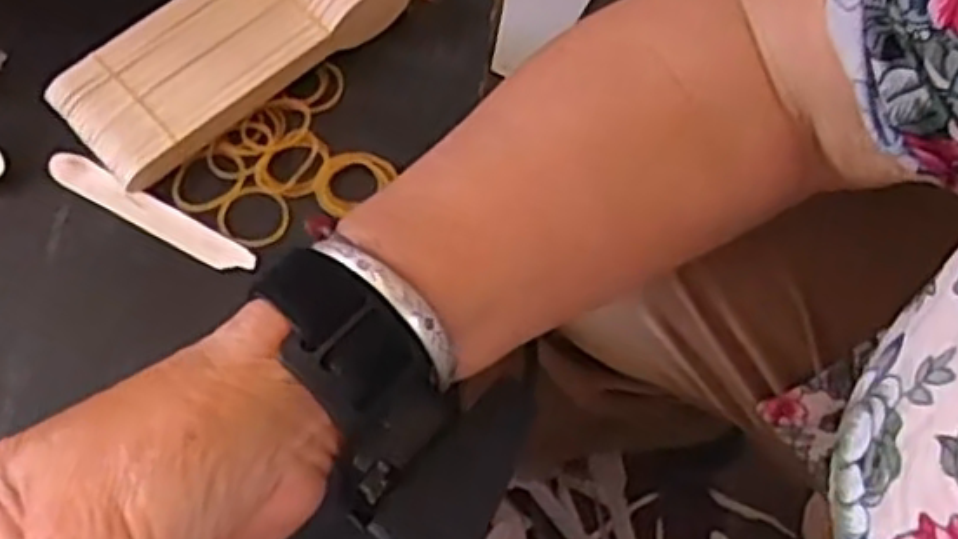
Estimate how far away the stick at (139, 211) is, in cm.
43.4
